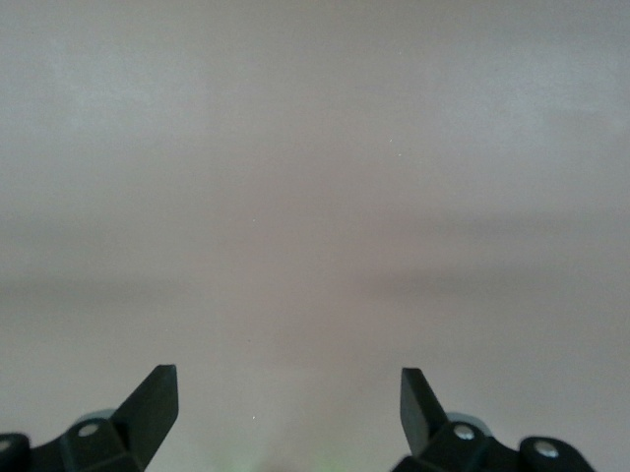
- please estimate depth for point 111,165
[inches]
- Approximately 20.4 in
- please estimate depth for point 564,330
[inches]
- Approximately 23.4 in
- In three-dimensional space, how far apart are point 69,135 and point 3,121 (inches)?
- Approximately 3.3 in
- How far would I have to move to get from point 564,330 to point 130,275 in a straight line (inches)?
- Approximately 26.4 in
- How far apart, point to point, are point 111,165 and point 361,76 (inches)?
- Approximately 14.1 in
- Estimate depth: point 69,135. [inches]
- Approximately 20.0 in
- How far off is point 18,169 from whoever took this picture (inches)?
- Approximately 20.3 in
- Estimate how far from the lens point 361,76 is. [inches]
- Approximately 19.6 in
